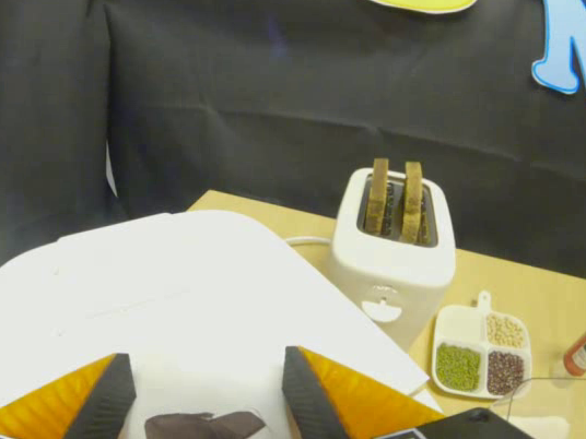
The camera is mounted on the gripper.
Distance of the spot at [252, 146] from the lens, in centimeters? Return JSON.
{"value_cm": 69.9}
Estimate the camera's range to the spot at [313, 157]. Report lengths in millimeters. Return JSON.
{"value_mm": 680}
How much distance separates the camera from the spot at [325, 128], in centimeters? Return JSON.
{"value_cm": 64.2}
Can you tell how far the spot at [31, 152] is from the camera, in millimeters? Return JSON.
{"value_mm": 513}
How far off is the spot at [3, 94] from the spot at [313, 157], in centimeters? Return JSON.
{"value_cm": 60.7}
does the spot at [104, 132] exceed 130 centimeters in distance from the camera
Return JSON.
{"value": false}
